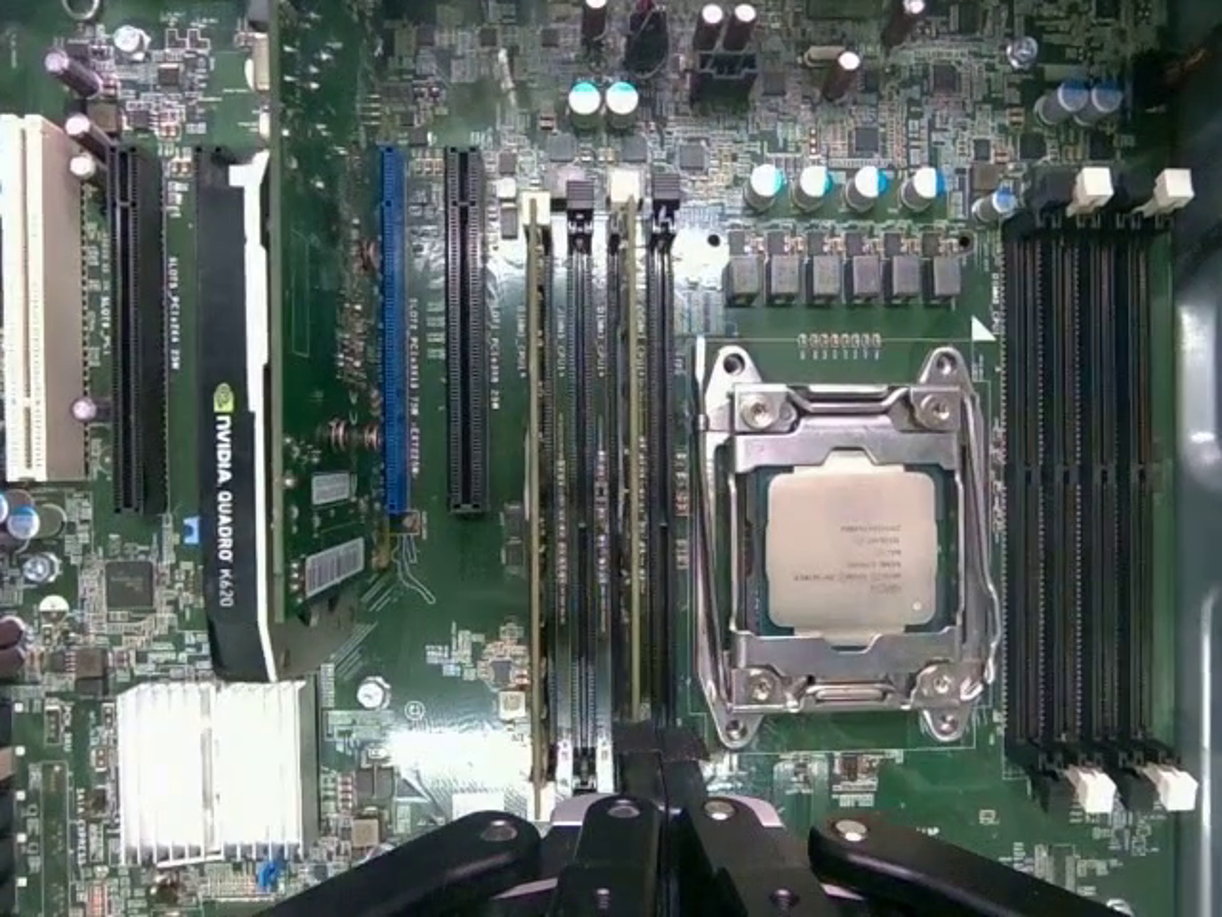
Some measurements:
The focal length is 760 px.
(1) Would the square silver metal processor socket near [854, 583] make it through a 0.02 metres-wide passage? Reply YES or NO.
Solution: NO
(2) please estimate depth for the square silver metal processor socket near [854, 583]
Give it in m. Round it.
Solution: about 0.19 metres
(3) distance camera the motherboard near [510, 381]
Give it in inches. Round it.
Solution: about 8 inches
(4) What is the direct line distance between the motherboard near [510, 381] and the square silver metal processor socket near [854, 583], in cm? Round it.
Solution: about 10 centimetres
